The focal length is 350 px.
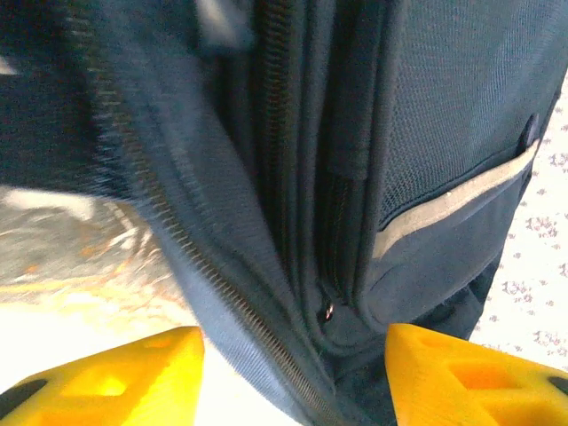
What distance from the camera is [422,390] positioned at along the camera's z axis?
6.8 centimetres

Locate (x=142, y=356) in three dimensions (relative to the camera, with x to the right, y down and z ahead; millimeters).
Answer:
(-31, 30, 73)

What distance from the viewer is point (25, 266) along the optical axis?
96 mm

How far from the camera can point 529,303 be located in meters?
0.549

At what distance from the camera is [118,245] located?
0.379 feet

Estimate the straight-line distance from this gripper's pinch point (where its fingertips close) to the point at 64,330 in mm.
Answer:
75

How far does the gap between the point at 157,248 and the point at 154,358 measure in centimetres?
6.2

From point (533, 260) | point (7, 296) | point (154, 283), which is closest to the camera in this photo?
point (7, 296)

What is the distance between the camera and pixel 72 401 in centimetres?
5.8

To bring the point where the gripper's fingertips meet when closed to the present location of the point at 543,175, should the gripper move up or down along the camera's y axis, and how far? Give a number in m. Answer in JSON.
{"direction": "up", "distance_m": 0.098}

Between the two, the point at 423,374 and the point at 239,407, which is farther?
the point at 239,407

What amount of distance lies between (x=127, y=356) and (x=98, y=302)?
2.08 inches

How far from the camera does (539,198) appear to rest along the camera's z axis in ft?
1.864

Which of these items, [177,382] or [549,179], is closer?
[177,382]

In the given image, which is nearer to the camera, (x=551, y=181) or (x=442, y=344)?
(x=442, y=344)

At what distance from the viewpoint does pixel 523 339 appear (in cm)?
54.6

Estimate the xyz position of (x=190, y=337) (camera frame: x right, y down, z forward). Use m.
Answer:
(-0.023, 0.029, 0.082)

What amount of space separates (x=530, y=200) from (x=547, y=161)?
0.225 feet

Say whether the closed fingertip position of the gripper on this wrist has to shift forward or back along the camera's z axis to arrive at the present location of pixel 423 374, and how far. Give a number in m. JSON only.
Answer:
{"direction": "back", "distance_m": 0.026}

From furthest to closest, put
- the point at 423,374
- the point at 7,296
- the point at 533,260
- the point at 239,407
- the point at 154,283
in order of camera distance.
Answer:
the point at 533,260 → the point at 239,407 → the point at 154,283 → the point at 7,296 → the point at 423,374

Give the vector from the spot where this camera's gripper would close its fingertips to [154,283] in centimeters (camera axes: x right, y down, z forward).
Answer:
(-5.2, -0.8, 3.9)

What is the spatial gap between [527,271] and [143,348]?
64.3 centimetres

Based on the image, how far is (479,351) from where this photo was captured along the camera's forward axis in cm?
7.2

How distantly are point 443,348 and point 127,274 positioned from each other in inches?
4.00

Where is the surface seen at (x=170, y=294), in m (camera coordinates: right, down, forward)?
(-0.047, 0.032, 0.139)

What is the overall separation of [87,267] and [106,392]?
0.051m

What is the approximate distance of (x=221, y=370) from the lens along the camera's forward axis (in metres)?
0.179
